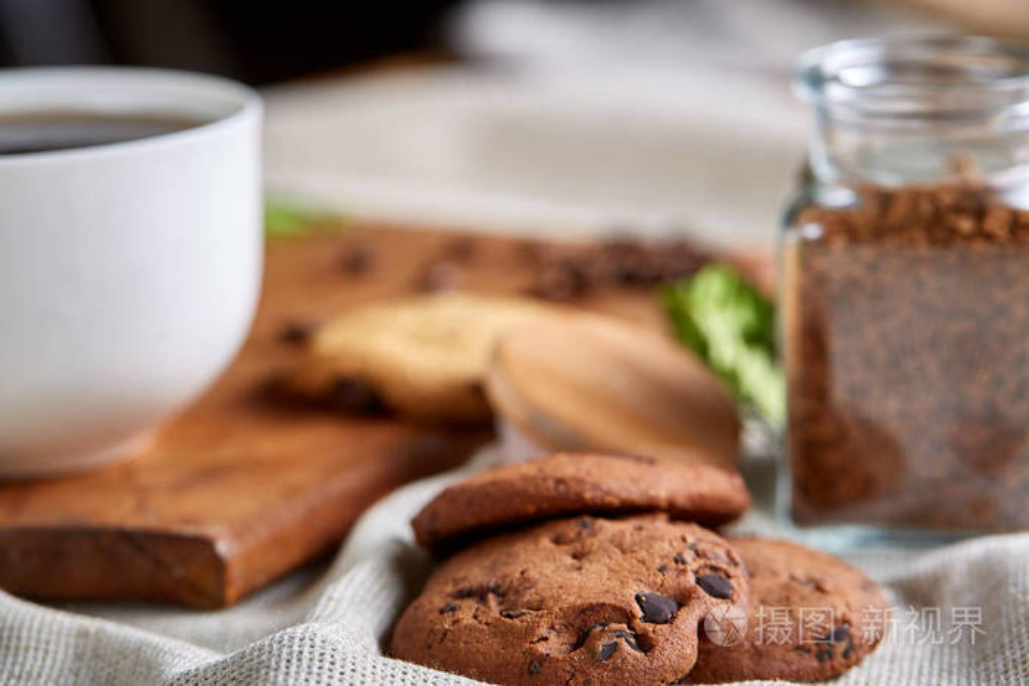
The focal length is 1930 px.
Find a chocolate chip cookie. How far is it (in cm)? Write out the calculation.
Location: (579, 494)
Endpoints: (415, 517), (741, 482)
Size in the image = √((741 − 415)² + (517 − 482)²) = 328 px
Physical size ≈ 6.0 cm
Depth = focal length × physical size ÷ size in the image = 1930 × 6.0 ÷ 328 = 35.3 cm
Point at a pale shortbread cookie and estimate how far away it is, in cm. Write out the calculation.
Location: (416, 351)
Endpoints: (296, 375), (551, 310)
Size in the image = √((551 − 296)² + (375 − 310)²) = 263 px
Physical size ≈ 6.3 cm
Depth = focal length × physical size ÷ size in the image = 1930 × 6.3 ÷ 263 = 46.2 cm
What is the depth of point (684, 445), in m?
0.414
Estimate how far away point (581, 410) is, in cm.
41.5
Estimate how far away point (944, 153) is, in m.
0.393
